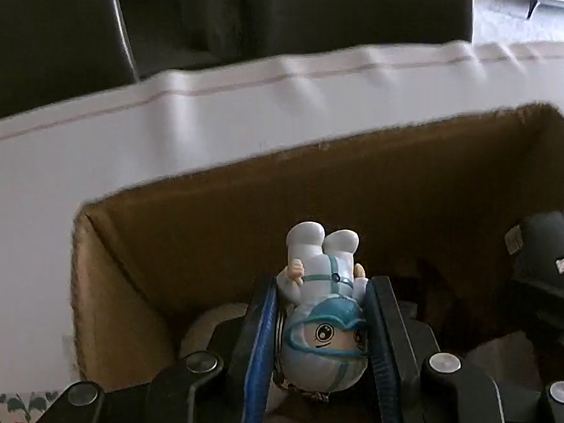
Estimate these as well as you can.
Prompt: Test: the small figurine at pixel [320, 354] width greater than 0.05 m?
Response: nope

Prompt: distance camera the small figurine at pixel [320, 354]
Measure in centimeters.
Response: ~10.2 cm

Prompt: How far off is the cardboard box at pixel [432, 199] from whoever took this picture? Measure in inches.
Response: ~8.6 in

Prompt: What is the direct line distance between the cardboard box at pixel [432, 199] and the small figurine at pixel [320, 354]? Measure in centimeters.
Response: ~13.7 cm

